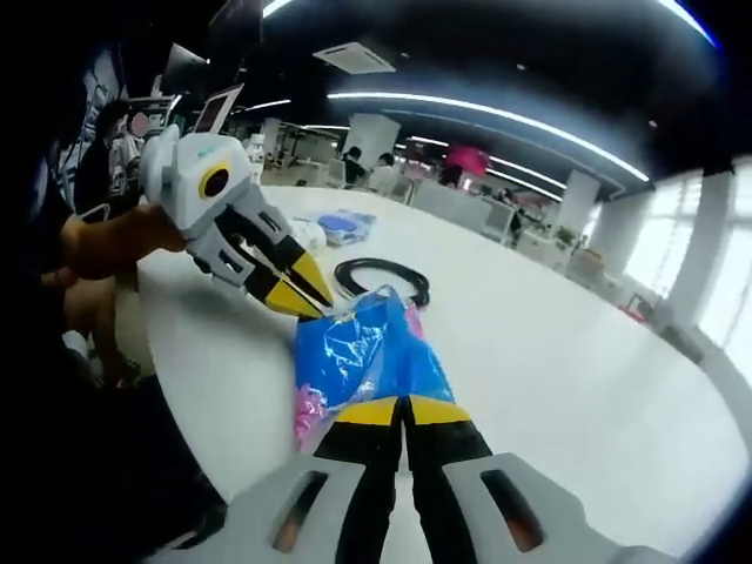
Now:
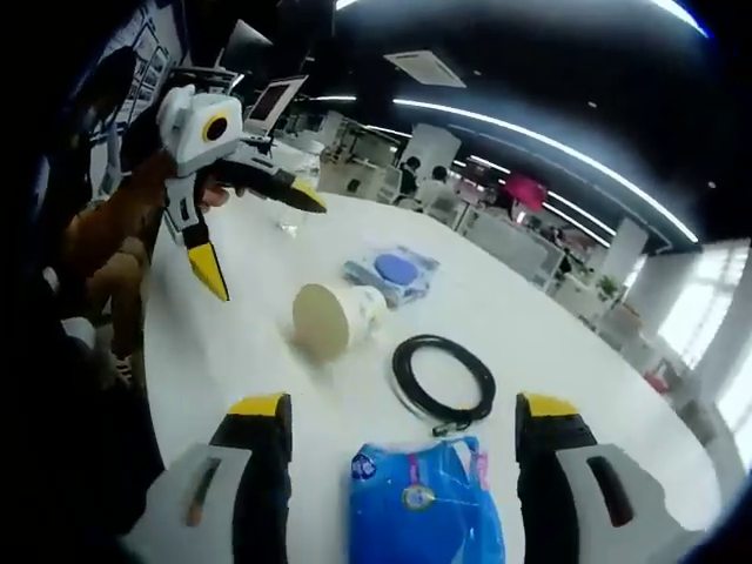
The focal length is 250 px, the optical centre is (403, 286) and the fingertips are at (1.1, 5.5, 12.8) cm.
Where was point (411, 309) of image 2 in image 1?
[352, 247]
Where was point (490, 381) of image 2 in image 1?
[425, 282]
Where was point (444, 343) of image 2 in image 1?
[382, 264]
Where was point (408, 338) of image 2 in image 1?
[347, 260]
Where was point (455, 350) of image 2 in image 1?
[393, 268]
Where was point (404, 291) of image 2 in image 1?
[344, 235]
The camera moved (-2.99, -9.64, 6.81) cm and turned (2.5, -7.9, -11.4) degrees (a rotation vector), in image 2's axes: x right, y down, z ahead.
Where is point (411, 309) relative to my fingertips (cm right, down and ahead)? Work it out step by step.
Same point in image 1: (352, 247)
Lens distortion: small
With the camera's turn undone = (352, 247) rotated by (-2.5, 7.9, 11.4) degrees = (395, 253)
Parallax in y = 253 - 309 = -56 px
Pixels from centre = 253 - 286 = -33 px
Depth = (focal length × move down - pixels from centre × move ahead) / parallax = (250 × (-9.64) - (-33) × 6.81) / (-56) = (-2410 - (-224.73)) / (-56) = -2185.27 / (-56) = 39.0 cm
Right of the camera ≈ 1.4 cm
Down from the camera ≈ 3.7 cm
Offset = (right, down, depth) - fingertips = (1.4, 3.7, 39.0) - (1.1, 5.5, 12.8) = (0.3, -1.8, 26.2) cm
Is that point where the fingertips would close? no
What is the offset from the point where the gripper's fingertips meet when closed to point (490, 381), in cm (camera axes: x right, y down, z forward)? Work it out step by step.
Same point in image 1: (425, 282)
Lens distortion: too large to triangulate
Depth ≈ 28.2 cm
Right of the camera ≈ 10.9 cm
Down from the camera ≈ 11.9 cm
Offset = (right, down, depth) - fingertips = (10.9, 11.9, 28.2) - (1.1, 5.5, 12.8) = (9.8, 6.4, 15.4) cm
Is that point where the fingertips would close? no
